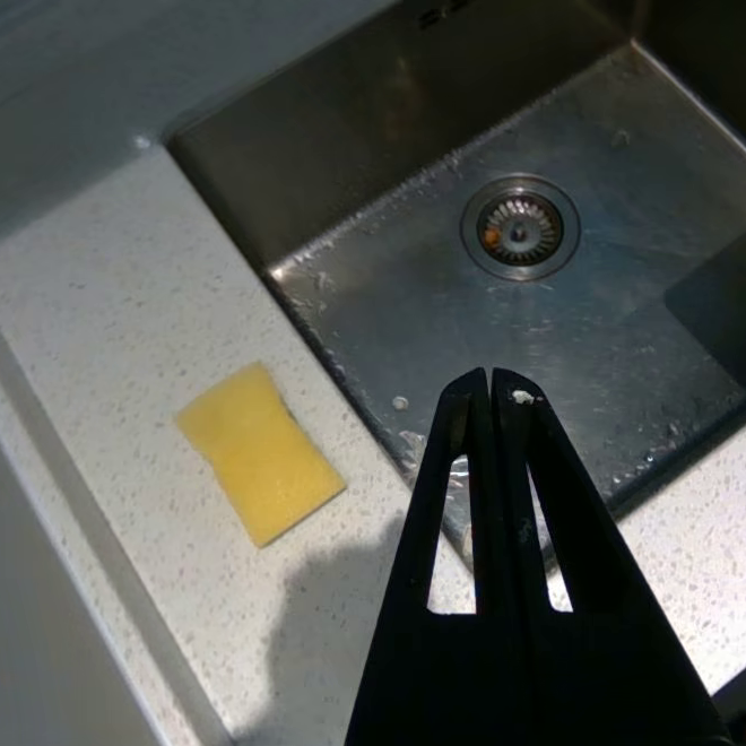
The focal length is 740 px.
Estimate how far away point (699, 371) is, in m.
0.672
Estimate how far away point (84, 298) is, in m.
0.493
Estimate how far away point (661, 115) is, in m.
0.746
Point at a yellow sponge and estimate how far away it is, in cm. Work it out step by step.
Pixel: (277, 476)
Endpoints: (212, 388), (302, 517)
Apparent span = √((302 − 212)² + (517 − 388)²) = 157 px
Actual span ≈ 9.5 cm
Depth = focal length × actual span ÷ apparent span = 740 × 9.5 ÷ 157 = 44.8 cm
